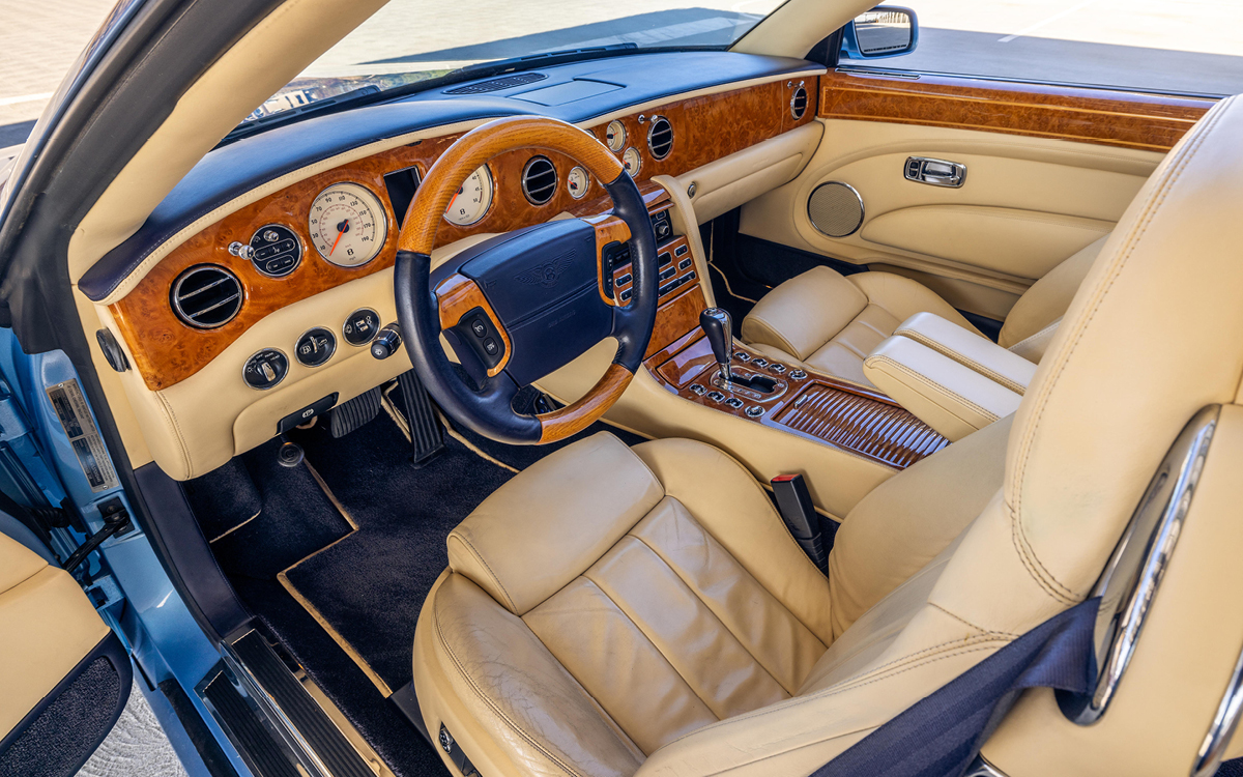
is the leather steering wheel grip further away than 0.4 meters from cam yes
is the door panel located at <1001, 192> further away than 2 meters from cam no
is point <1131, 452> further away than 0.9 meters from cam no
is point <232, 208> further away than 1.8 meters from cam no
